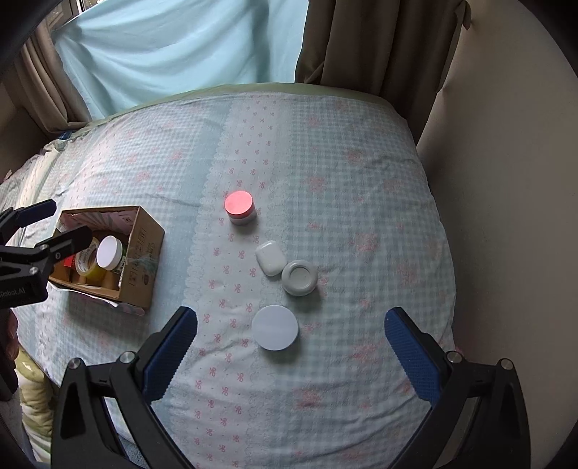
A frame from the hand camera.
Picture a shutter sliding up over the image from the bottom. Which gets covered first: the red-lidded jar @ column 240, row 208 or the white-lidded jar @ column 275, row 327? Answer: The white-lidded jar.
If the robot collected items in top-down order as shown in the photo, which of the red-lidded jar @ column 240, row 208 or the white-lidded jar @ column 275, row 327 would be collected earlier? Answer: The red-lidded jar.
